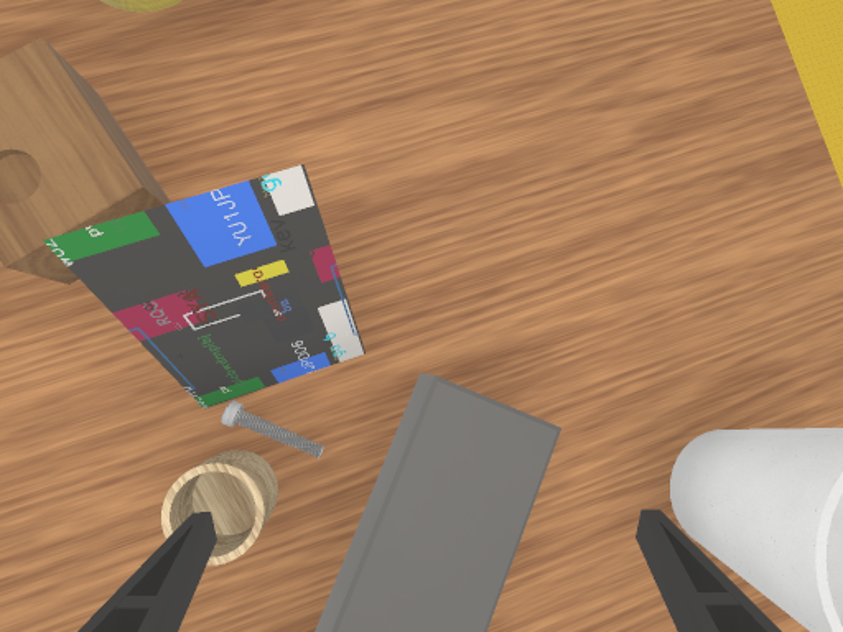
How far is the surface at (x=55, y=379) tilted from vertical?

90 deg

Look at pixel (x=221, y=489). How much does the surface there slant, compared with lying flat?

0 deg

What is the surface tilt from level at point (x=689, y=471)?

83 deg

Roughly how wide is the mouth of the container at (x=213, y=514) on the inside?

2.7 cm

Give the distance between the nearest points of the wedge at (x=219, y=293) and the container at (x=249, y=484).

1.8 cm

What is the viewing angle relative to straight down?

8 deg

